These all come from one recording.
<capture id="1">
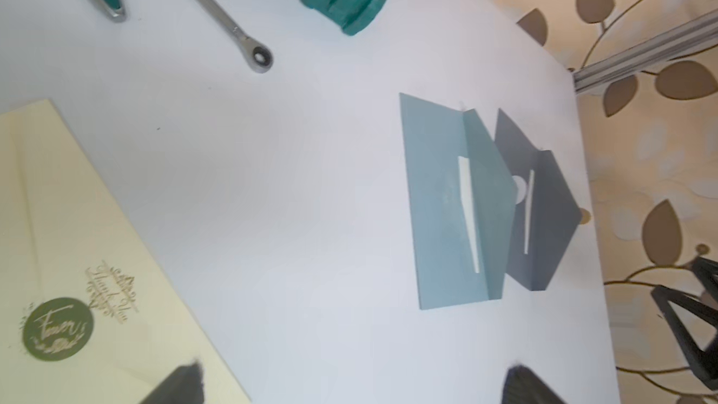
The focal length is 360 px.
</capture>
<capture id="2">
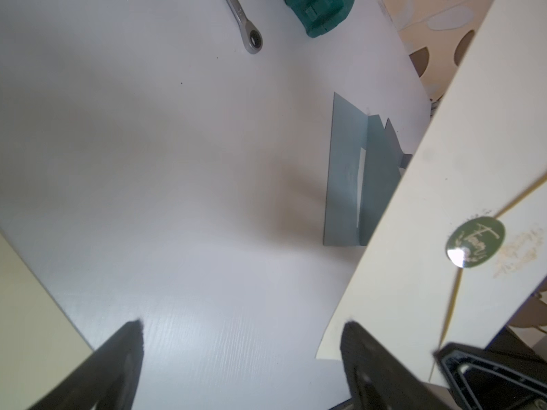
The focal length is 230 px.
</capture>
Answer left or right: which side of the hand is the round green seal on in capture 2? Right.
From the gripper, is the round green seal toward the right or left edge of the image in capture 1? Left.
